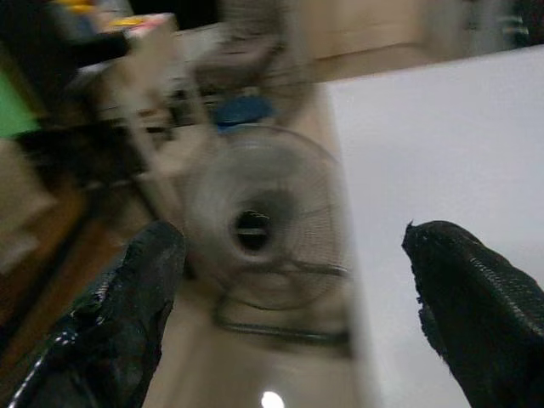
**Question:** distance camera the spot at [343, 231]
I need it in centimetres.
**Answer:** 22.0 cm, roughly.

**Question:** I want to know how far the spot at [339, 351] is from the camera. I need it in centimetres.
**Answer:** Estimated at 81.8 cm.

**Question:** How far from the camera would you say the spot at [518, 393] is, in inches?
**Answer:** Depth: 2.4 in.

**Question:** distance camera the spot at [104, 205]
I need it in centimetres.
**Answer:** I'd estimate 80.5 cm.

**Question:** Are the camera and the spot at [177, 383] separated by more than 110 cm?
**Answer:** No

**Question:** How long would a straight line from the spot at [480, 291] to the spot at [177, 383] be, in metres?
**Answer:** They're about 0.930 m apart.

